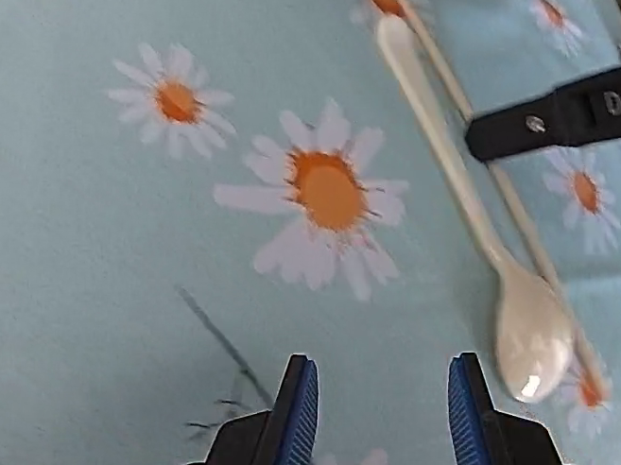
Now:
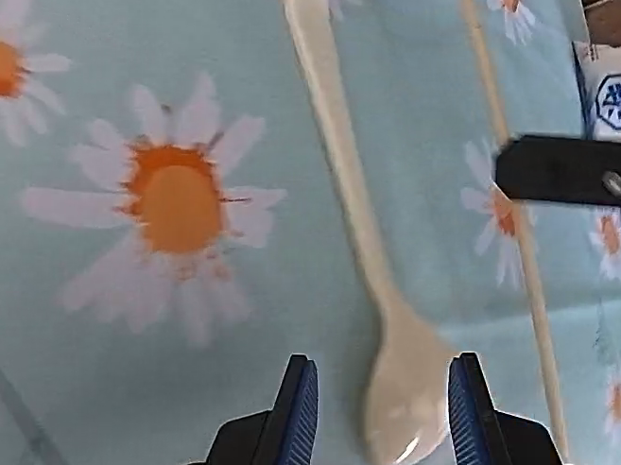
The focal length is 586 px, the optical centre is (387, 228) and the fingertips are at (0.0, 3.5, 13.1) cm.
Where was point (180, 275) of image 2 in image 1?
[339, 246]
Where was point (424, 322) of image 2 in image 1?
[531, 281]
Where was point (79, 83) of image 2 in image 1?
[241, 111]
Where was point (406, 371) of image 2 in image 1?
[522, 318]
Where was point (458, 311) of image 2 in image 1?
[556, 273]
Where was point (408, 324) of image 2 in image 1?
[519, 282]
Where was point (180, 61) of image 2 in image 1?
[310, 91]
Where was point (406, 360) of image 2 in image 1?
[521, 309]
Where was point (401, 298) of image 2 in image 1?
[510, 262]
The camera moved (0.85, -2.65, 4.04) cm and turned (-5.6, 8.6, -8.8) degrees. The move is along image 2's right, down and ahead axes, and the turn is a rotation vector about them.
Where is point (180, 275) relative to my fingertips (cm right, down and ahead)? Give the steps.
Same point in image 1: (339, 246)
Lens distortion: small
With the camera's turn undone = (339, 246) rotated by (5.6, -8.6, 8.8) degrees = (251, 174)
Parallax in y = 174 − 275 = -101 px
Pixels from centre = 174 − 228 = -54 px
Depth = (focal length × move down − pixels from centre × move ahead) ÷ parallax = (586 × (-2.65) − (-54) × 4.04) ÷ (-101) = (-1552.9 − (-218.16)) ÷ (-101) = -1334.74 ÷ (-101) = 13.2 cm
Right of the camera ≈ -4.9 cm
Down from the camera ≈ 1.1 cm
From the fingertips = (right, down, depth) − fingertips = (-4.9, 1.1, 13.2) − (0.0, 3.5, 13.1) = (-4.9, -2.4, 0.1) cm
Between the fingers? no
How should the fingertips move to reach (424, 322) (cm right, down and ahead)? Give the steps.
Same point in image 1: (531, 281)
Lens distortion: small
With the camera's turn undone = (531, 281) rotated by (5.6, -8.6, 8.8) degrees = (435, 237)
Parallax in y = 237 − 322 = -85 px
Pixels from centre = 237 − 228 = 9 px
Depth = (focal length × move down − pixels from centre × move ahead) ÷ parallax = (586 × (-2.65) − 9 × 4.04) ÷ (-85) = (-1552.9 − 36.36) ÷ (-85) = -1589.26 ÷ (-85) = 18.7 cm
Right of the camera = (x − centre x) × depth ÷ focal length = (424 − 387) × 18.7 ÷ 586 = 1.2 cm
Down from the camera = (y − centre y) × depth ÷ focal length = (322 − 228) × 18.7 ÷ 586 = 3.0 cm
From the fingertips = (right, down, depth) − fingertips = (1.2, 3.0, 18.7) − (0.0, 3.5, 13.1) = (1.2, -0.5, 5.6) cm
Between the fingers? no
